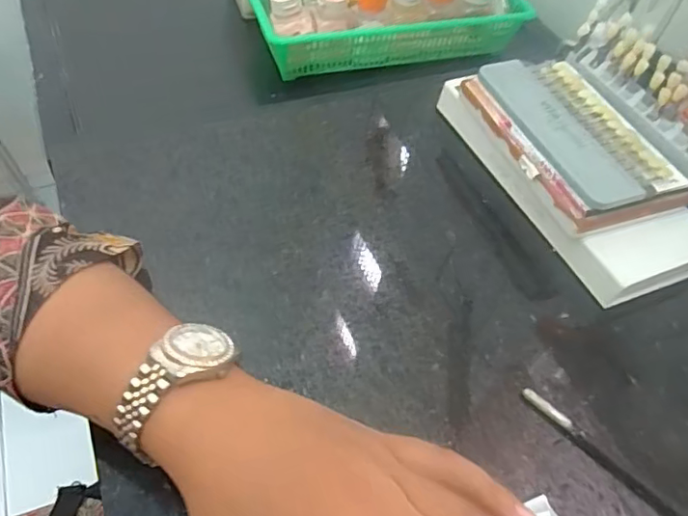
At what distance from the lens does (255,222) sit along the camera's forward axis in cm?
38.1

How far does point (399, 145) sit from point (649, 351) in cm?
22.8

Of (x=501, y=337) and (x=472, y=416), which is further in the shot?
(x=501, y=337)

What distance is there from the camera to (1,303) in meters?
0.25

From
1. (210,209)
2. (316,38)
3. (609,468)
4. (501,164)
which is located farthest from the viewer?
(316,38)

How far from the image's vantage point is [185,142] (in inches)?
17.19

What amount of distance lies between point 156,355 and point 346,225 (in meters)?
0.20

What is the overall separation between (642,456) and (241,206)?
11.28 inches

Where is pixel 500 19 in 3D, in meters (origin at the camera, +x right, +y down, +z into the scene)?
(0.169, -0.258, 0.623)

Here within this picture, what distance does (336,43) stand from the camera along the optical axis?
22.72 inches

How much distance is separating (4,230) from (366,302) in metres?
0.20

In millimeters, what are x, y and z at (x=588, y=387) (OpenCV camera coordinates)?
(143, 76, 329)

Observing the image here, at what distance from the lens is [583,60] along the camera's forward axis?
45.8 cm

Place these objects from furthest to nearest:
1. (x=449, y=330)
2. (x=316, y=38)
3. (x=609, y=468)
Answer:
(x=316, y=38), (x=449, y=330), (x=609, y=468)

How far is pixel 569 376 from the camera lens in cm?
33.3

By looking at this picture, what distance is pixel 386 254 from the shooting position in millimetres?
375

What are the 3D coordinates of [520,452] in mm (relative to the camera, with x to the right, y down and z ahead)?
(95, 105, 300)

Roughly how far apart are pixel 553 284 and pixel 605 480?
0.426 feet

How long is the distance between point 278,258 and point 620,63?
0.30 metres

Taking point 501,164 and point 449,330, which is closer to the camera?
point 449,330

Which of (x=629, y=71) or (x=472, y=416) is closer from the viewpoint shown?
(x=472, y=416)

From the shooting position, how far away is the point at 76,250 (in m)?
0.28

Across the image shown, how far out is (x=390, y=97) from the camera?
1.617 ft
